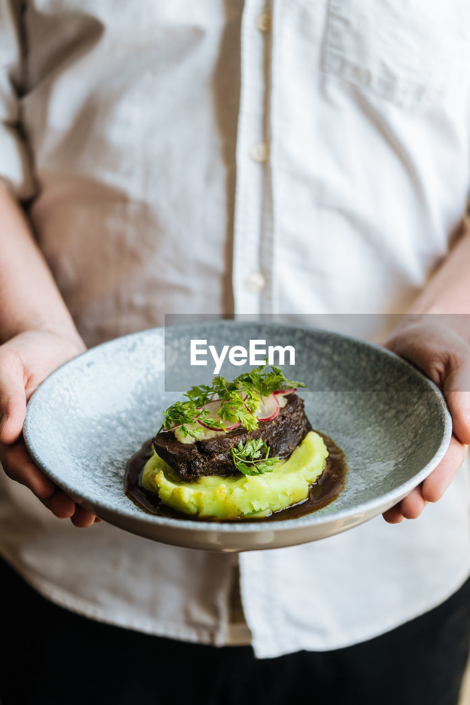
Operator: From where this photo was taken, how far away is the braised meat? Use cm.
Robot: 52.8 centimetres
Operator: From where this photo was taken, how far away is the mashed potato? Use cm.
Robot: 50.7 centimetres
Operator: From where this photo was taken, how far away is the spot at <86, 415>? Use cm.
Robot: 56.1 centimetres
Operator: From where this photo was taken, how far away is the spot at <216, 127>? Use cm.
Robot: 62.3 centimetres
Operator: From where this photo was taken, how far away is the spot at <453, 188>? Use cm.
Robot: 65.6 centimetres
Operator: From where this photo was taken, how far away is the spot at <260, 421>? Use cm.
Robot: 55.0 centimetres
Operator: What's the as-the-crow-flies distance from the mashed potato at <241, 486> to the braised meat at <222, 445>? Use cm.
Robot: 3.2 centimetres
